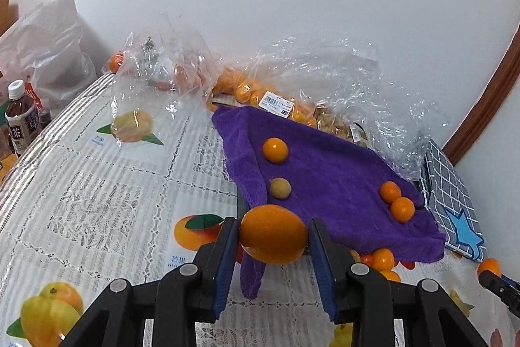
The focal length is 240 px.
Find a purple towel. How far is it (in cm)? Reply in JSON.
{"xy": [336, 176], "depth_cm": 37.0}
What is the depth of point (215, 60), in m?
0.37
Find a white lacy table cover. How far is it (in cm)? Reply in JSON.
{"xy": [87, 212], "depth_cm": 16.0}
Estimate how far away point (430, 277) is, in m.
0.28
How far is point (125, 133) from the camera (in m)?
0.24
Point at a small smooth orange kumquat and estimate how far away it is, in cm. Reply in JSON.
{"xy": [275, 150], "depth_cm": 31.0}
